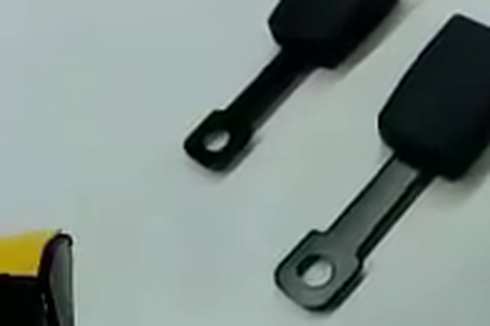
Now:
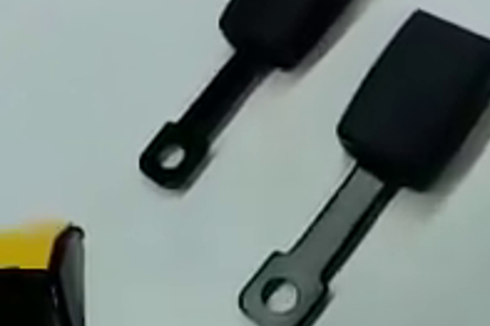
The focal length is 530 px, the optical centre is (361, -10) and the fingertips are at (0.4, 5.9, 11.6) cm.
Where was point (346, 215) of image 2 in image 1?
[382, 200]
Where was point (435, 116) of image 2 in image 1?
[469, 112]
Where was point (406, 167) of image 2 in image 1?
[440, 158]
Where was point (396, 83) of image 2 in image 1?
[434, 81]
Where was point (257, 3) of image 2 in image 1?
[304, 6]
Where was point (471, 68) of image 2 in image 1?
out of view
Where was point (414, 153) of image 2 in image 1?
[448, 145]
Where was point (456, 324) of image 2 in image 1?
[482, 305]
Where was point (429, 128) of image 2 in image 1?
[463, 123]
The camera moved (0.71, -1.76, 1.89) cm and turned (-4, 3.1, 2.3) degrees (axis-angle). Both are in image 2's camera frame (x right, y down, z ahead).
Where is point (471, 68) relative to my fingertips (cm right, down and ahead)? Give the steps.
Match in image 1: out of view, so can't triangulate
Depth by eye ≈ 22.8 cm
Right of the camera = (x - centre x) * depth / focal length = (471 - 361) * 22.8 / 530 = 4.7 cm
Down from the camera = (y - centre y) * depth / focal length = (68 - (-10)) * 22.8 / 530 = 3.4 cm
From the fingertips = (right, down, depth) - fingertips = (4.7, 3.4, 22.8) - (0.4, 5.9, 11.6) = (4.3, -2.5, 11.2) cm
Would closing now pinch that exact spot? no
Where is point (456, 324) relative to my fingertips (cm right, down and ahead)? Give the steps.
Match in image 1: (482, 305)
Lens distortion: too large to triangulate
Depth by eye ≈ 17.2 cm
Right of the camera ≈ 3.6 cm
Down from the camera ≈ 12.8 cm
From the fingertips = (right, down, depth) - fingertips = (3.6, 12.8, 17.2) - (0.4, 5.9, 11.6) = (3.2, 6.9, 5.6) cm
Would closing now pinch that exact spot? no
